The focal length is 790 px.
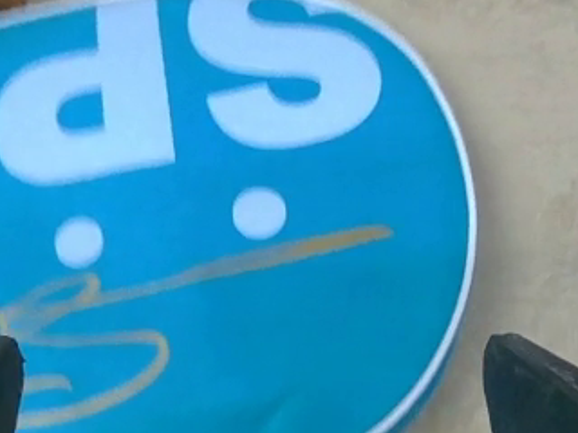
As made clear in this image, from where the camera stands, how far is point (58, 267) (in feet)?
0.989

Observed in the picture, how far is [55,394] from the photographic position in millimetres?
281

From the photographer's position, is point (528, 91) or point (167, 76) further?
point (528, 91)

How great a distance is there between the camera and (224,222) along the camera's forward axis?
30.8cm

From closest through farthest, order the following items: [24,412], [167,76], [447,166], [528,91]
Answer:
[24,412], [447,166], [167,76], [528,91]

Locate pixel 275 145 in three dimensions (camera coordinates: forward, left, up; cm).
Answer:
(32.3, 0.6, 2.9)

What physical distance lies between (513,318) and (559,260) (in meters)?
0.033

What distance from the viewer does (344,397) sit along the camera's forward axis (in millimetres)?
278

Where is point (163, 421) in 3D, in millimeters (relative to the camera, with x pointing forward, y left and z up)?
(276, 45, -74)

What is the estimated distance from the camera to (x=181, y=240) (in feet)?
1.003

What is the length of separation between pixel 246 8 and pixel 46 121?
0.102 metres

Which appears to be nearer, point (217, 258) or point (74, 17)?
point (217, 258)

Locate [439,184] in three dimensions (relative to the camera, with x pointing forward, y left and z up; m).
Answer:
(0.312, -0.059, 0.012)

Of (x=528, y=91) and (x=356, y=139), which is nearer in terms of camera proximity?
(x=356, y=139)

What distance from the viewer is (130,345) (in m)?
0.288

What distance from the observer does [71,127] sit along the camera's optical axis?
13.01 inches

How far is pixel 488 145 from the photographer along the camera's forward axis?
35.4 cm

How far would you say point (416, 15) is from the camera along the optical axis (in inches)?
15.23

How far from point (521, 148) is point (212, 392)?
6.90 inches

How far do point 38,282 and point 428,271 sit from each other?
0.149 metres

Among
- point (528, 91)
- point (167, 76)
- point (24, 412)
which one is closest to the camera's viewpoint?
point (24, 412)

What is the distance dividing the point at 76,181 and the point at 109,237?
0.098 feet

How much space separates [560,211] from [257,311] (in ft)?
0.460
